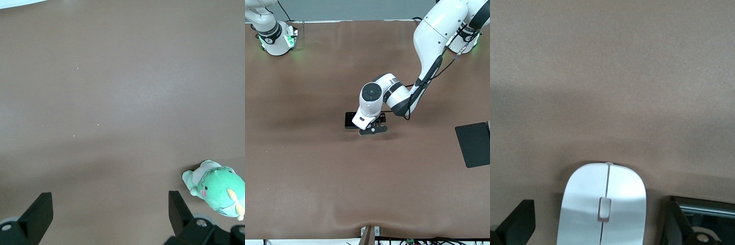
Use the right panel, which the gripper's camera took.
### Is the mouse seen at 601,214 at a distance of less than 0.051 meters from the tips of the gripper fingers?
yes

